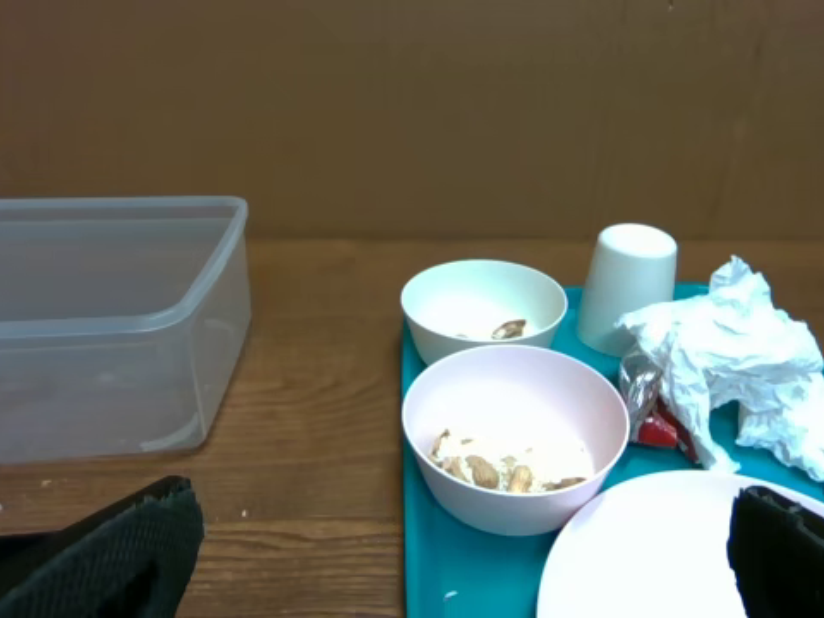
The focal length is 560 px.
how much to nudge the hand left or right for the white cup near (x=630, y=277)
Roughly is fine. Write numbers in words. right by twelve centimetres
Ignoring left-right and up-down, how far ahead of the fingers along the tool axis is the plate near (x=639, y=558)? Roughly is fine. Write numbers in words. eleven centimetres
Going 21 centimetres along the direction the fingers point: short of the teal tray near (x=471, y=567) still? Answer yes or no. no
What is the depth gap between the gripper fingertips and the white cup near (x=630, y=277), along the approach direction only? Roughly is fine. Write numbers in words. twenty-nine centimetres
Lateral shift needed to align the end effector with the plate near (x=639, y=558)? Roughly is fine. Write numbers in words. right by eight centimetres
up or down in the cam view to aim at the plate near (x=639, y=558) down
